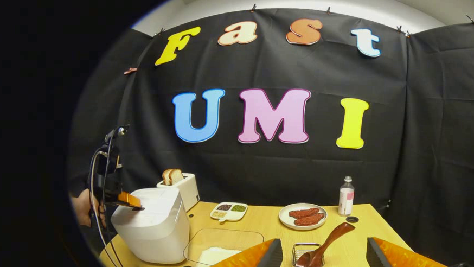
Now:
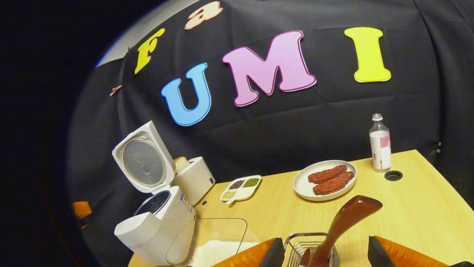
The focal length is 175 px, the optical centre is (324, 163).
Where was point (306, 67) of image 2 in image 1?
[304, 126]
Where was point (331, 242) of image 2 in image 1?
[324, 248]
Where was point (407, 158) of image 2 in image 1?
[362, 209]
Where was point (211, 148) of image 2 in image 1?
[201, 170]
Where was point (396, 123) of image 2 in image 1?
[358, 182]
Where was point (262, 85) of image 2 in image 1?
[266, 131]
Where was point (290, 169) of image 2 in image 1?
[272, 204]
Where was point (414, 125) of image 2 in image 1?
[371, 185]
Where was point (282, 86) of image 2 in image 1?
[281, 136]
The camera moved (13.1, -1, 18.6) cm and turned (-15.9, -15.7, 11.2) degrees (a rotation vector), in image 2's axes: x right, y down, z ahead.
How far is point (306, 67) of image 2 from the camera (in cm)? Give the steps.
In image 1: (304, 126)
Lens distortion: too large to triangulate
Depth ≈ 59.3 cm
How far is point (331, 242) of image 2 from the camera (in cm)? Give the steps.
In image 1: (324, 248)
Lens distortion: too large to triangulate
Depth ≈ 18.8 cm
